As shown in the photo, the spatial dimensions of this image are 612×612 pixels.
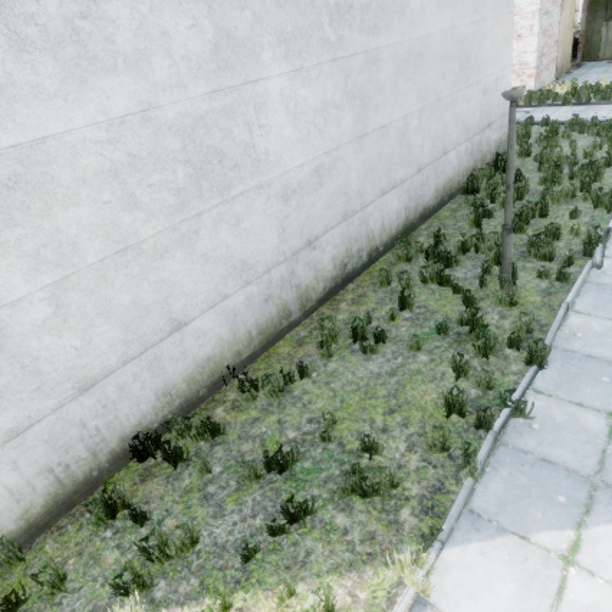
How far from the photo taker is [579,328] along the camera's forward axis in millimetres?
6676

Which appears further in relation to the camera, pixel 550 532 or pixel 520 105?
pixel 520 105

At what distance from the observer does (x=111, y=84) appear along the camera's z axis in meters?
4.85

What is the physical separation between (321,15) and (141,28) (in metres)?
3.12

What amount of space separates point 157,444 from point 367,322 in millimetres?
3692

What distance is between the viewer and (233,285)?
677cm

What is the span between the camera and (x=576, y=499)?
4.56 metres

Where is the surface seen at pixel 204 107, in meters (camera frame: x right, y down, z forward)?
(-1.26, -2.50, 5.73)

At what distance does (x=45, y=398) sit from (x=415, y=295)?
5.85 m

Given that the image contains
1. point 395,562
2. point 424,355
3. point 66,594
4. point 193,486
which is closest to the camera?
point 395,562

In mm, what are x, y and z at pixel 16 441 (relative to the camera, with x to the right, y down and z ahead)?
(-3014, 1408, 5017)

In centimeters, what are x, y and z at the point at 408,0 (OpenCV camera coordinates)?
(197, -581, 843)

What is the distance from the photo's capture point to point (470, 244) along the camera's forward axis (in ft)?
30.0

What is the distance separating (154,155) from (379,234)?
529cm

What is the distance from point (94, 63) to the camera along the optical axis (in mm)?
4678

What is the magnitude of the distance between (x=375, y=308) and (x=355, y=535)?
13.7ft

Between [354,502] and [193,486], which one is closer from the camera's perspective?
[354,502]

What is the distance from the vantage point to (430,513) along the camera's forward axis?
474cm

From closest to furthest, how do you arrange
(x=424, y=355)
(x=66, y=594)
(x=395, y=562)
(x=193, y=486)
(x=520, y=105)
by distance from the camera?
(x=395, y=562)
(x=66, y=594)
(x=193, y=486)
(x=424, y=355)
(x=520, y=105)

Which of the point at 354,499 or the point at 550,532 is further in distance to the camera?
the point at 354,499

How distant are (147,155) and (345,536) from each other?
467 cm

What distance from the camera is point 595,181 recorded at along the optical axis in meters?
11.1

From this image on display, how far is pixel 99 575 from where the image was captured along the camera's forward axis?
16.1ft
